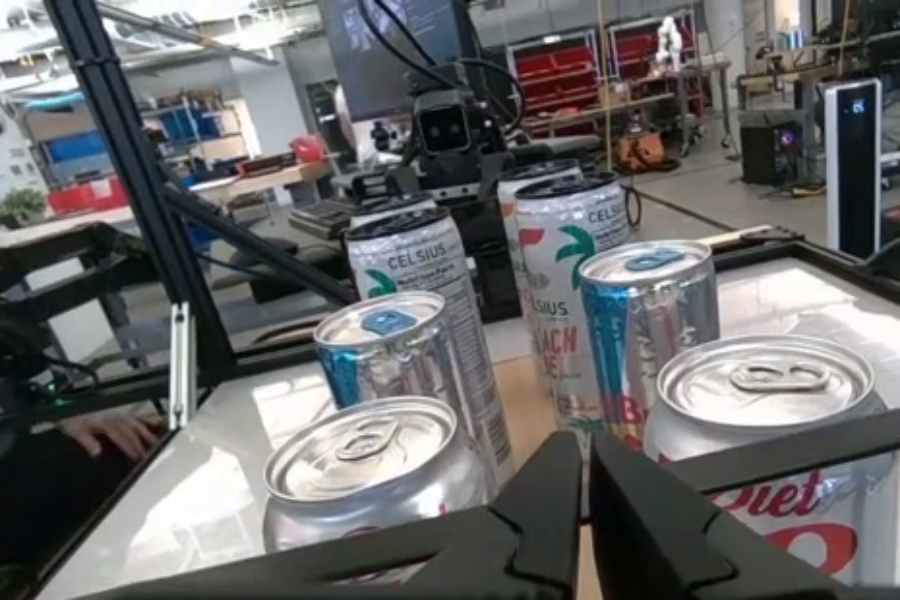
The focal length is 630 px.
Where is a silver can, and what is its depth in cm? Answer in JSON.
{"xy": [384, 467], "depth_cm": 16.9}
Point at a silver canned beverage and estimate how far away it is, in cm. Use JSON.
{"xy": [568, 210], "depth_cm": 30.6}
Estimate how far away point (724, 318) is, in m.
0.643
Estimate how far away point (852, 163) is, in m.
2.220
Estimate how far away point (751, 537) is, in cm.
6.8
